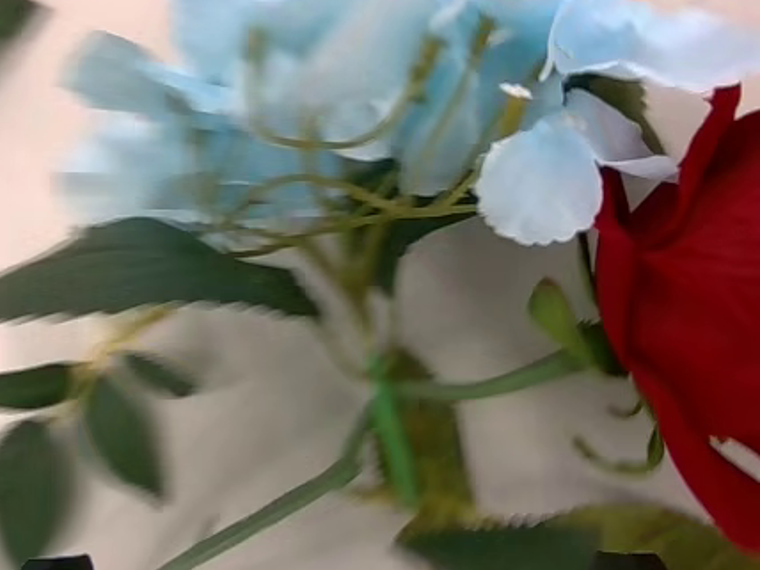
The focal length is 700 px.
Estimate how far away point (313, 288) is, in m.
0.242
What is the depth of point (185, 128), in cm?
19.1
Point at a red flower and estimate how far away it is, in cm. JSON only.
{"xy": [680, 290], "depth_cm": 12.6}
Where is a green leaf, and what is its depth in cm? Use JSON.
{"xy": [27, 487], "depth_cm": 28.0}
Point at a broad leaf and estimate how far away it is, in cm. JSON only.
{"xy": [48, 384], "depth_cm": 28.4}
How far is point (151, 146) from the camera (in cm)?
20.1
